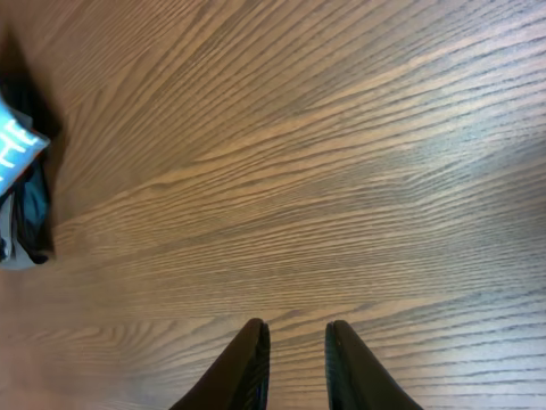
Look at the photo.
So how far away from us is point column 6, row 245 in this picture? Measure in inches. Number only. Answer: 21.7
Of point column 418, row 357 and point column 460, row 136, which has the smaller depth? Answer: point column 460, row 136
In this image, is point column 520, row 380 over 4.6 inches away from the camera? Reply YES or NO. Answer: YES.
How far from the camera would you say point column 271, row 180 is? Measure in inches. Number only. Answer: 12.7
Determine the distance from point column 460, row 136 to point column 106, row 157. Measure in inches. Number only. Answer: 15.5
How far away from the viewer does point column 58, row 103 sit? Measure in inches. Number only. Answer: 19.3
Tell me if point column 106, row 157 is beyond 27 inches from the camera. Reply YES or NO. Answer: NO.
